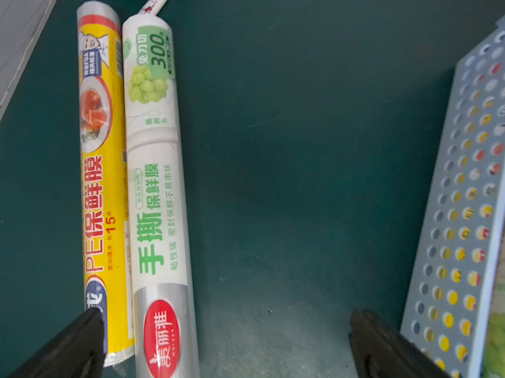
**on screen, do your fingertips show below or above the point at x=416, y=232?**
below

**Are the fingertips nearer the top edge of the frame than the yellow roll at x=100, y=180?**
no

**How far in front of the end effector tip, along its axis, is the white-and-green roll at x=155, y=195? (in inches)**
about 4.4 inches

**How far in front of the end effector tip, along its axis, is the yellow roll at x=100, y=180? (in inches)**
about 5.1 inches

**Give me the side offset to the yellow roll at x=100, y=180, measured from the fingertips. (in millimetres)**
109 millimetres left

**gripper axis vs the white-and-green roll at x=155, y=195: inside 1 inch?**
no

